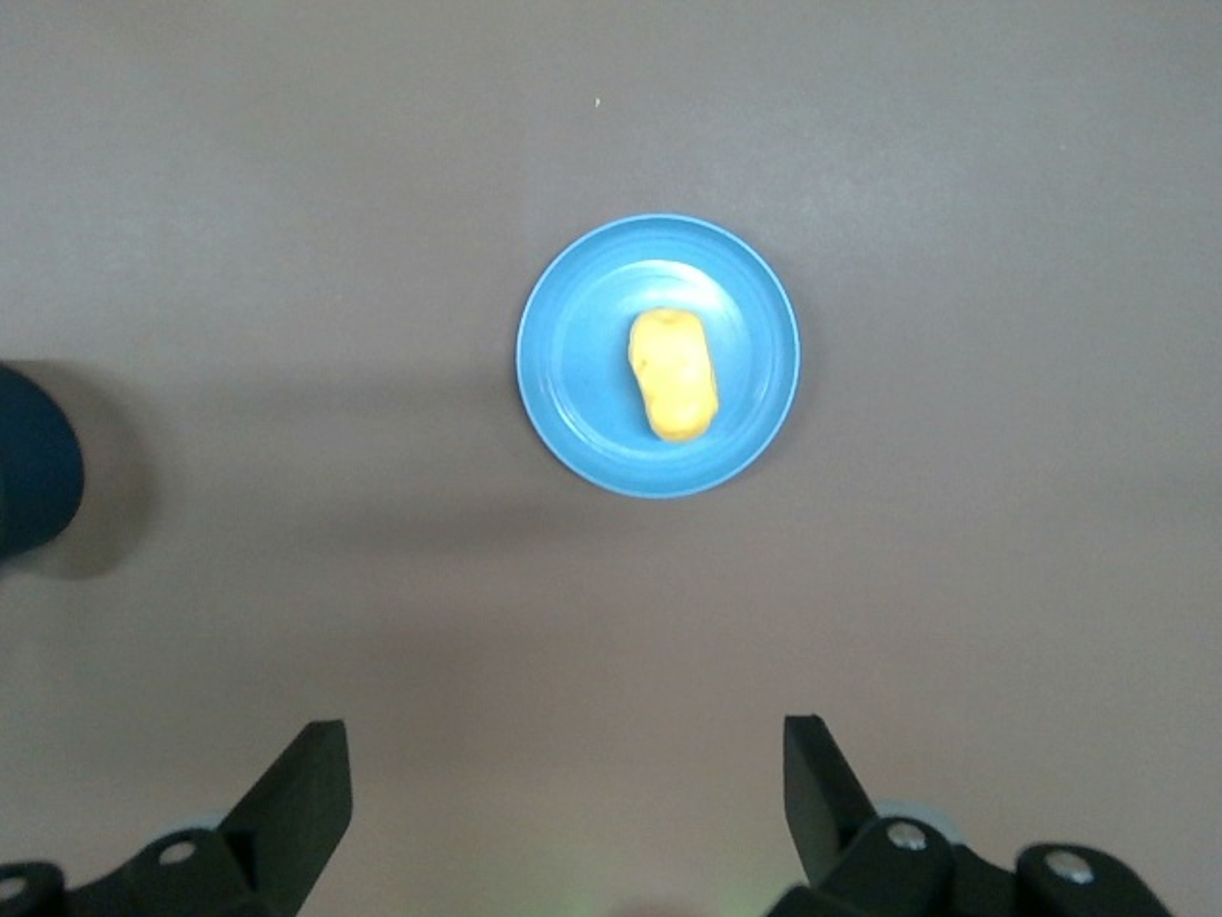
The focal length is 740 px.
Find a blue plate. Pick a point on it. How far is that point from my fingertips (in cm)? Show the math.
Where the fingertips would meet: pixel (566, 730), depth ≈ 16.4 cm
Blue plate: pixel (634, 266), depth ≈ 51.9 cm
Ahead = object depth − fingertip depth = 51.9 − 16.4 = 35.5 cm
Right of the fingertips ≈ 2.4 cm
Down from the fingertips ≈ -19.7 cm
Straight-line distance = √(ahead² + right² + down²) = √(35.5² + 2.4² + (-19.7)²) = 40.7 cm
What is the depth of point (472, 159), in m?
0.51
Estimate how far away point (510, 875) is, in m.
0.65
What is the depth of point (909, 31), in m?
0.48
